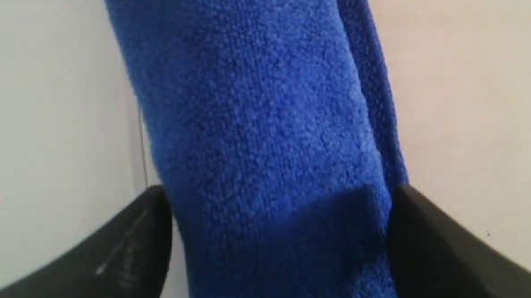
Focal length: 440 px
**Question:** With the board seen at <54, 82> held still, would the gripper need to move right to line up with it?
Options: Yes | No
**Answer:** No

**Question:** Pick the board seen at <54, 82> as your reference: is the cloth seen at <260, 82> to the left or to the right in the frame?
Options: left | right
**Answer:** right

